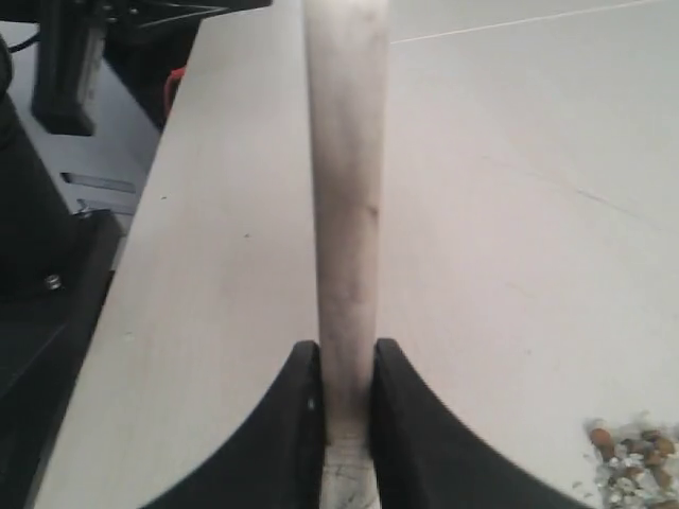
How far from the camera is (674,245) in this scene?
0.332 metres

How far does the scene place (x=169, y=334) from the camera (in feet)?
1.087

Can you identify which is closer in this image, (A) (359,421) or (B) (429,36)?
(A) (359,421)

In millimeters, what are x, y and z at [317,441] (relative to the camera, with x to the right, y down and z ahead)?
(-4, 38, 98)

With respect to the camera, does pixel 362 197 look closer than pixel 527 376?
Yes

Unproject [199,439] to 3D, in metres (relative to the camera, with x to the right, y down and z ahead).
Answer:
(-0.071, 0.106, 0.272)

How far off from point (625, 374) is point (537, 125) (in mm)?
257

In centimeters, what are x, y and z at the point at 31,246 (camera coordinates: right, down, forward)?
(-18.7, 0.7, 32.2)

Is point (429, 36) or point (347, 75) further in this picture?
point (429, 36)

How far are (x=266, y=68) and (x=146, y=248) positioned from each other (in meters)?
0.329

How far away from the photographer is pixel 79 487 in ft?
0.854

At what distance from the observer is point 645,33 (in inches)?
22.67

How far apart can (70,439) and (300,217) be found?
0.208 m

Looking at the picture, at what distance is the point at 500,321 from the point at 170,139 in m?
0.379

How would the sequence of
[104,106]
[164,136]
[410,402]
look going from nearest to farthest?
[410,402] < [164,136] < [104,106]

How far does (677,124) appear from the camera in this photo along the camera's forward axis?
0.433m

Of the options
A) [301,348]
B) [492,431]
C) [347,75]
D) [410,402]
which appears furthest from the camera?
[492,431]

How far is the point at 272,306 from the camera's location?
0.337 metres

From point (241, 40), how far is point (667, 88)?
520 mm

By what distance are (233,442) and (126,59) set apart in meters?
1.229

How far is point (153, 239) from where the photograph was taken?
0.410 meters

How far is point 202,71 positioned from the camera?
0.661 m

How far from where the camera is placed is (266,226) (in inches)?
15.85
